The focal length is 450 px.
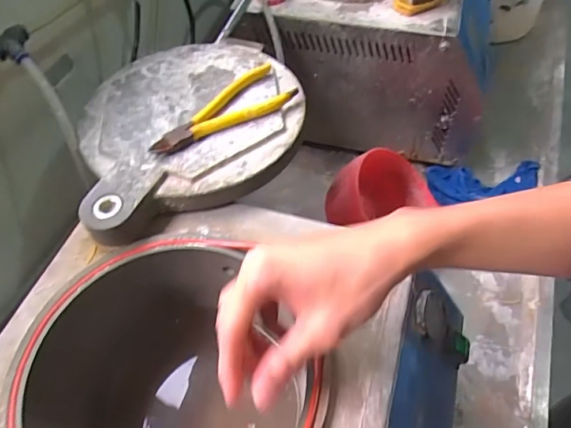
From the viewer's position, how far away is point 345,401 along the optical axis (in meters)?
0.306

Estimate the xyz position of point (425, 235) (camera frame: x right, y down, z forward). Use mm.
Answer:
(81, 12, 259)

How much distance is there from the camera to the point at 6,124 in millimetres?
473

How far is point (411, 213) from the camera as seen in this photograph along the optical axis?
0.902ft

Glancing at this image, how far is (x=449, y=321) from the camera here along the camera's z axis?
390 millimetres

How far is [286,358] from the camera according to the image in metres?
0.266

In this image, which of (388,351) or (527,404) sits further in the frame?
(527,404)

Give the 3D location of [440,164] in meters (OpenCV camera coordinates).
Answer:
(0.243, -0.078, 0.702)

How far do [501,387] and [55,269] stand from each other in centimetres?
49.6

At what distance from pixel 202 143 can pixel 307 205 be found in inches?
12.21

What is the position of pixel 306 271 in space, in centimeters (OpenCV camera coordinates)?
(1.2, 3.3, 25.7)

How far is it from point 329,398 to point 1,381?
0.238 metres

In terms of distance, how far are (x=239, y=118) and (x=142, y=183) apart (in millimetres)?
108

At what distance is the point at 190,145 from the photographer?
411mm

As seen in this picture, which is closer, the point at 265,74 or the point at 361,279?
the point at 361,279

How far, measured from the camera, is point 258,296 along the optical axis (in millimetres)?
260

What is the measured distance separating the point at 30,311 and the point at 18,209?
0.672 ft

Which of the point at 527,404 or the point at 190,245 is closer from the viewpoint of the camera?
the point at 190,245

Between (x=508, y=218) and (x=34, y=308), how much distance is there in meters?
0.354

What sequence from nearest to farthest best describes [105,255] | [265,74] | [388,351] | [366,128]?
1. [388,351]
2. [105,255]
3. [265,74]
4. [366,128]

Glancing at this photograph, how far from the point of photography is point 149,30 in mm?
622

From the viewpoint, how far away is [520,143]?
74.3 cm

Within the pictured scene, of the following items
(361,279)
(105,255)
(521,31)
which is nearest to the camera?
(361,279)
